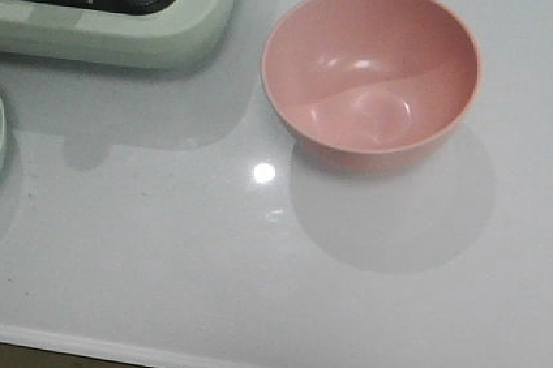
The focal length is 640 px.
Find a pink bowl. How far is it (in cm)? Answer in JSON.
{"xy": [369, 67], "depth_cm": 44.6}
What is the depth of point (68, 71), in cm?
46.0
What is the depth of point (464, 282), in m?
0.395
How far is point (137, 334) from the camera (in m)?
0.379
